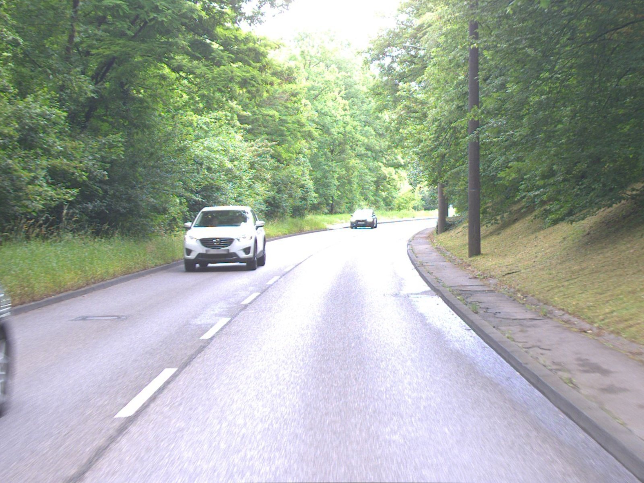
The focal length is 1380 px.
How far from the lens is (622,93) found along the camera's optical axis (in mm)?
29920

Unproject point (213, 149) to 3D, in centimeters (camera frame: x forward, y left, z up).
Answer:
(5231, 411, 348)

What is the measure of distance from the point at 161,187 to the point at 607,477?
3243 cm

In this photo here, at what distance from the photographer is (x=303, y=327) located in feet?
59.2

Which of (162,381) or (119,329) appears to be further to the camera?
(119,329)

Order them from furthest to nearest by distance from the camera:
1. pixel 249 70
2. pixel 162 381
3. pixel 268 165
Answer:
pixel 268 165 → pixel 249 70 → pixel 162 381

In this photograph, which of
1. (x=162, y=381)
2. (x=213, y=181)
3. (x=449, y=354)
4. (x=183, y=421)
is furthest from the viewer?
(x=213, y=181)

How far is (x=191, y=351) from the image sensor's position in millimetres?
14959

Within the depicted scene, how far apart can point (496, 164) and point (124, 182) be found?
40.2 feet

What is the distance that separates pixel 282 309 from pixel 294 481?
13290mm

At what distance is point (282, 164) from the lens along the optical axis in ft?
255

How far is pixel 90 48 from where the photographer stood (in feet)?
133

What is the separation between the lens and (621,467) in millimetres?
8351

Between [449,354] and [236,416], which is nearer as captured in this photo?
[236,416]

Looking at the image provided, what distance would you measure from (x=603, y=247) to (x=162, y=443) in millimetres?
18604

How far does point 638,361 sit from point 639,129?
19.1 metres

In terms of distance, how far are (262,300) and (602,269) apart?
18.7 ft

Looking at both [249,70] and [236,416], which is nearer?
[236,416]

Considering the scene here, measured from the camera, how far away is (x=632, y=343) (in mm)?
14026

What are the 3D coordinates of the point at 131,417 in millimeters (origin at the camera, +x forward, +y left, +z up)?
(10185, 1401, -1289)

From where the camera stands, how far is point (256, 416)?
1039cm

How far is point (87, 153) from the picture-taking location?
32005 mm

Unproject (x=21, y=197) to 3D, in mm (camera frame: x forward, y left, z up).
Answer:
(27945, 6070, 879)
